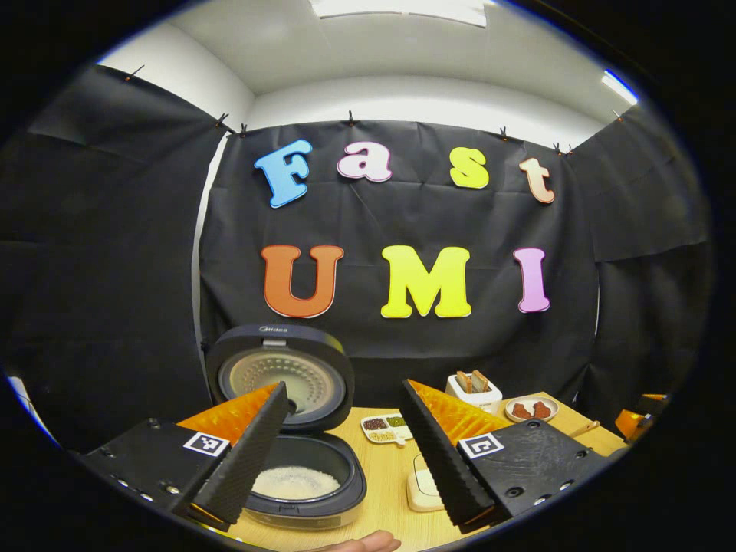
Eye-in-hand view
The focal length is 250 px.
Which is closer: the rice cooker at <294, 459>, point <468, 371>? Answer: The rice cooker at <294, 459>
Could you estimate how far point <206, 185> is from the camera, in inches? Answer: 32.6 inches
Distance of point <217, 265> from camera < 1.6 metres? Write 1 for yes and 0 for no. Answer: 1
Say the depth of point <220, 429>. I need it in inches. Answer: 2.8 inches
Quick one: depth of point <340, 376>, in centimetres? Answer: 32.2 centimetres
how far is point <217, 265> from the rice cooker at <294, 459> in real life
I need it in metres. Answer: 0.822 metres
